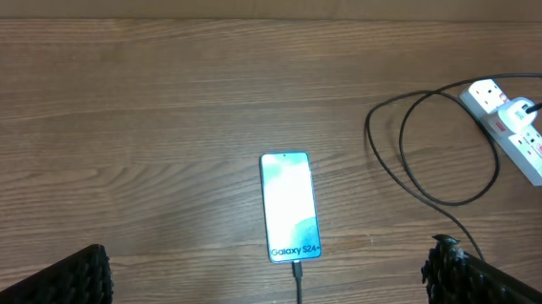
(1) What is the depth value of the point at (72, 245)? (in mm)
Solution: Looks like 396 mm.
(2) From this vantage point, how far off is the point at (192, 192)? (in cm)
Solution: About 44.4 cm from the camera.
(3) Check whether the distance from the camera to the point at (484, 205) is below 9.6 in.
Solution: No
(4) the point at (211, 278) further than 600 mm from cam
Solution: No
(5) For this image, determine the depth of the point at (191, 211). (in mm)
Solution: Close to 436 mm.
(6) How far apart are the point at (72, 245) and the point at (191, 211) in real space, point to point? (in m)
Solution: It comes to 0.159 m.
